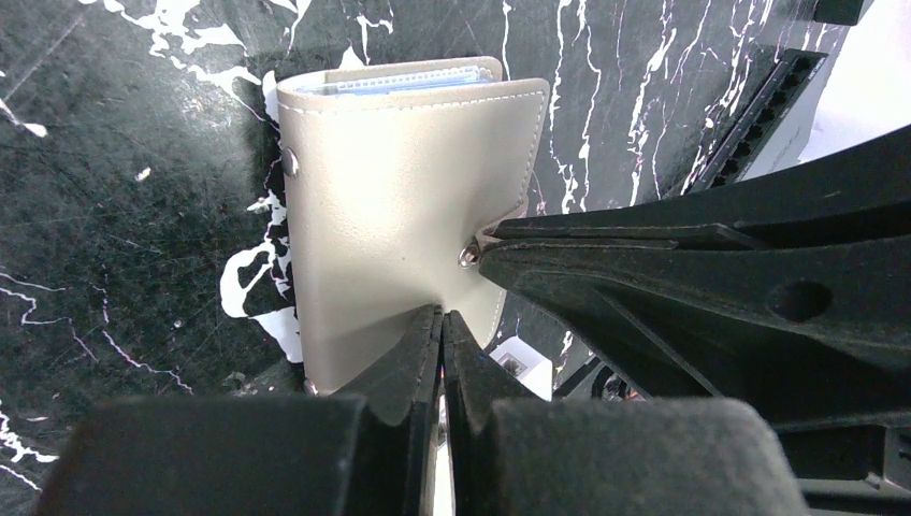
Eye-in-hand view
How far in front of the tool tip does the card holder at x=409, y=158 sit along the approach axis, ignoring sideways offset?
Answer:
0.010 meters
am I lined up on the card holder at x=409, y=158 to within 0.037 meters
A. No
B. Yes
Answer:
A
